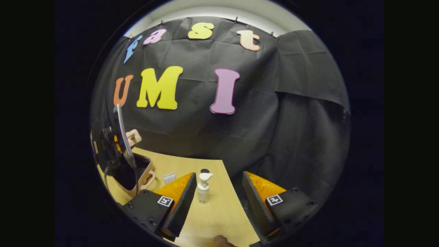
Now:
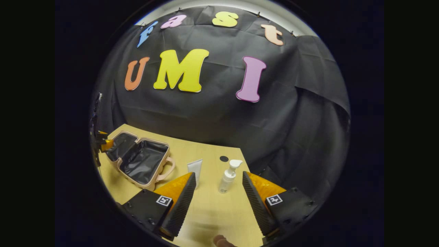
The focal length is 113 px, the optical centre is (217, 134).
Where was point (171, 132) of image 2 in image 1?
[155, 147]
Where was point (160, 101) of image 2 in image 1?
[143, 118]
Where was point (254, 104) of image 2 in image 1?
[231, 115]
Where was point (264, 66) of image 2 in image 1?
[237, 75]
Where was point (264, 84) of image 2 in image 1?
[239, 94]
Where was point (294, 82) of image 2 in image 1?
[274, 87]
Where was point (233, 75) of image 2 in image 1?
[206, 89]
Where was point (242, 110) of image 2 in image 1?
[219, 123]
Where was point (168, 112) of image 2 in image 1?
[150, 129]
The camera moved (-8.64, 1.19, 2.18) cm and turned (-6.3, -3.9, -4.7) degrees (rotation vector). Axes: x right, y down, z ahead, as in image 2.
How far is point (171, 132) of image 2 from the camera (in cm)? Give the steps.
In image 1: (155, 147)
Lens distortion: too large to triangulate
Depth by eye ≈ 76.4 cm
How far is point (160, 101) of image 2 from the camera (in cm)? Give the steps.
In image 1: (143, 118)
Lens distortion: too large to triangulate
Depth by eye ≈ 65.5 cm
